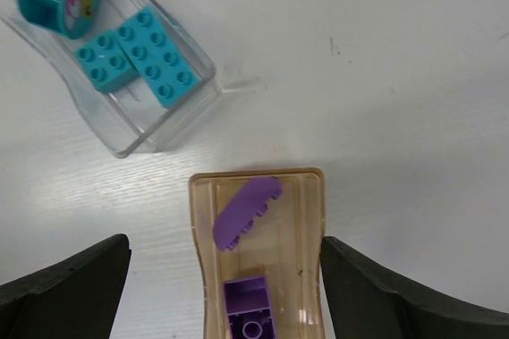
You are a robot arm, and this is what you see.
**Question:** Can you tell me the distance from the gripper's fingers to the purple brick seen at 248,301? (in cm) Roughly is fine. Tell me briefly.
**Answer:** Something like 11 cm.

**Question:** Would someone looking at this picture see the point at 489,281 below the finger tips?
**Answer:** Yes.

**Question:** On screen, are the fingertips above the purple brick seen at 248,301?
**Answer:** Yes.

